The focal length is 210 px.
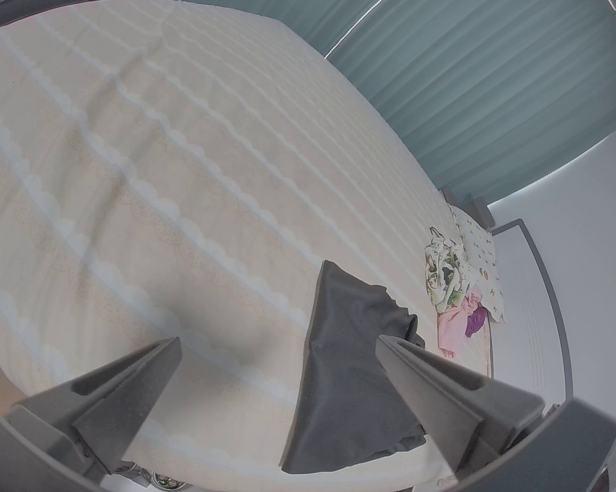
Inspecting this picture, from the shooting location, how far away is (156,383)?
0.065 m

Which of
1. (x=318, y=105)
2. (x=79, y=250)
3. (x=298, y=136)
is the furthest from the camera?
(x=318, y=105)

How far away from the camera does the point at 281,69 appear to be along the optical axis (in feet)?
1.460

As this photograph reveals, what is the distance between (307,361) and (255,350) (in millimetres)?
58

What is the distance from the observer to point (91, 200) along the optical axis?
116 millimetres

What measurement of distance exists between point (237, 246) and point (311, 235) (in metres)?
0.108

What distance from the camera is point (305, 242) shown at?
10.53 inches

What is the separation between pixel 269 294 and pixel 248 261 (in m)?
0.039

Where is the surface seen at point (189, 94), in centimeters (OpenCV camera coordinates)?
(-15.5, -20.8, 22.1)

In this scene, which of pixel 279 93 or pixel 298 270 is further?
pixel 279 93

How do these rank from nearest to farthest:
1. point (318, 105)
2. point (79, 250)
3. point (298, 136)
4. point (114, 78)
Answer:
point (79, 250) → point (114, 78) → point (298, 136) → point (318, 105)

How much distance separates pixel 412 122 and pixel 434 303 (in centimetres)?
135.7

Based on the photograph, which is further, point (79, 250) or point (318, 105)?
point (318, 105)

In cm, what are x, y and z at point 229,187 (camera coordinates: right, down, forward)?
(-8.5, -6.4, 21.8)

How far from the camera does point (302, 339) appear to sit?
213 mm

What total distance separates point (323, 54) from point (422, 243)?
1349 mm

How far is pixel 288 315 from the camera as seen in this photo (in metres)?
0.212

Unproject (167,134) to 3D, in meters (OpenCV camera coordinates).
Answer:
(-0.150, -0.123, 0.183)

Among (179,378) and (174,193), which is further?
(174,193)

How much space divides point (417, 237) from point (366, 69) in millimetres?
1244

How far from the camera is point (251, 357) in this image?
17.0 cm

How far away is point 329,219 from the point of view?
32.0 cm

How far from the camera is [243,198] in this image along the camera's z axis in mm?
226
